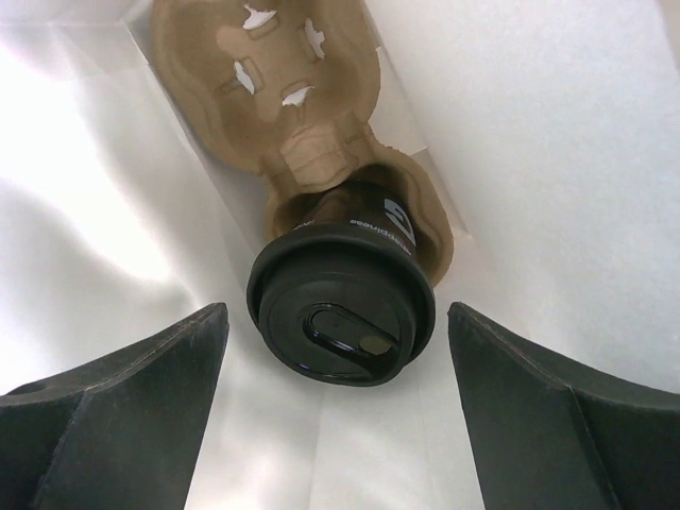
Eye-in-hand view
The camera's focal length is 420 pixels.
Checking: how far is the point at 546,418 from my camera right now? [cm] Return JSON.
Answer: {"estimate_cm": 7.8}
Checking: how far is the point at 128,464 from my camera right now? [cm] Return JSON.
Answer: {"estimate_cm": 8.1}
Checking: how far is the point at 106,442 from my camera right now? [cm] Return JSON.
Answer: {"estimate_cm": 7.4}
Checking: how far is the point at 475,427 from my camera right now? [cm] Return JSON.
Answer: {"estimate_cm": 11.9}
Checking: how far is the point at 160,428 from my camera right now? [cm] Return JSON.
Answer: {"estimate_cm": 9.5}
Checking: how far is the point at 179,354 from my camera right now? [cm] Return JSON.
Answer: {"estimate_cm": 10.6}
